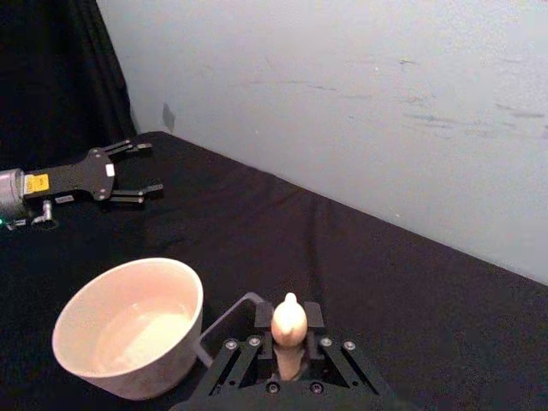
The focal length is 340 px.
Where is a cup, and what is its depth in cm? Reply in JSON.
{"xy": [126, 333], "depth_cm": 34.4}
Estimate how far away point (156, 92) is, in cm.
83.3
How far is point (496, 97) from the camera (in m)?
0.330
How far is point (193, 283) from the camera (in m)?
0.331
